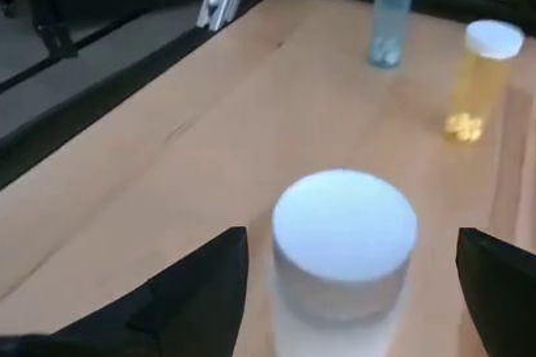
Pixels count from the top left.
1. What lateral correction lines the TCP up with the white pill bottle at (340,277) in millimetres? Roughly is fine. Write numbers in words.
Left by six millimetres
